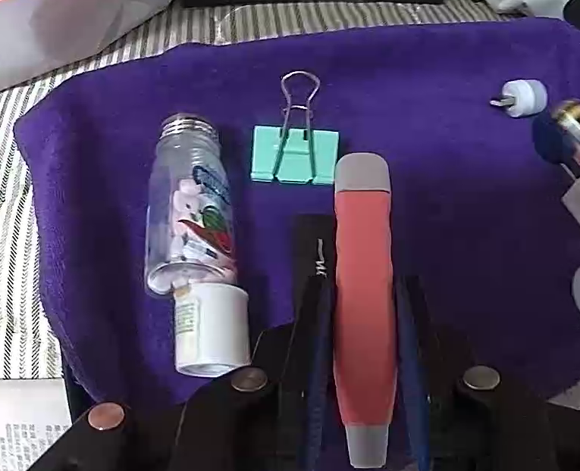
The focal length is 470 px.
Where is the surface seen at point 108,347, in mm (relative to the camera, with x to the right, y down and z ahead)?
(-71, 45, 168)

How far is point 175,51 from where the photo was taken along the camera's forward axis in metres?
0.23

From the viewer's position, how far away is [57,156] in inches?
7.70

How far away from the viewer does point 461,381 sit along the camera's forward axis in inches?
3.13

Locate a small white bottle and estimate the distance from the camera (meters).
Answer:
(210,327), 0.166 meters

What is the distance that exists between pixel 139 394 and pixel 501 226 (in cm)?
18.7

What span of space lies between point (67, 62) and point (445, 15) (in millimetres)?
281

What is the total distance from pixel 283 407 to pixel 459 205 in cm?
17.7

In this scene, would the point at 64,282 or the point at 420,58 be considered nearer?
the point at 64,282

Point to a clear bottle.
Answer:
(189,206)

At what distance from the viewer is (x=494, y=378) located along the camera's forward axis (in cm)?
7.7

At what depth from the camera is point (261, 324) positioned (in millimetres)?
194

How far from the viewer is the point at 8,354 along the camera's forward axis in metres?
0.18

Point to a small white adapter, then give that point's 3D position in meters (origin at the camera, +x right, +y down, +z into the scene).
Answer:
(522, 98), at (0.138, -0.081, 0.245)

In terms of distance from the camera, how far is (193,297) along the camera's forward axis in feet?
0.56

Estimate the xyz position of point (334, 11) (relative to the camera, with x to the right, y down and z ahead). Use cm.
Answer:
(3.0, -16.3, 31.2)

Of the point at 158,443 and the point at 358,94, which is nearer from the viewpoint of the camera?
the point at 158,443

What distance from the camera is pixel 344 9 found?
315 mm

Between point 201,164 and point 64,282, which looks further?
point 201,164

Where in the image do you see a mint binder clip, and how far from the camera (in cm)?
[294,155], 22.3 cm

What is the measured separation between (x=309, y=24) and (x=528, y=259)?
0.21 metres

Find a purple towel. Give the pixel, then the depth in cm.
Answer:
(444, 69), 26.3 cm
